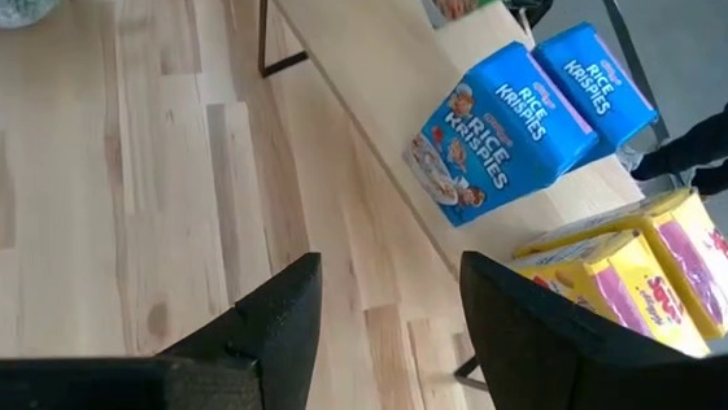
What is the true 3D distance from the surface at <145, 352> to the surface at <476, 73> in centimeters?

37.1

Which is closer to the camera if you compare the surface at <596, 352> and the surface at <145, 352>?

surface at <596, 352>

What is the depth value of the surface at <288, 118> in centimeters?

48.1

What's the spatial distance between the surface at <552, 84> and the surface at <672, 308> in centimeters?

12.8

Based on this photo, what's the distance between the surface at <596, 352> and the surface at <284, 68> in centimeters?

48.9

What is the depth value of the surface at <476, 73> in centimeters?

22.4

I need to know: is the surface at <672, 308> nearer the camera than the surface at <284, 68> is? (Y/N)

Y

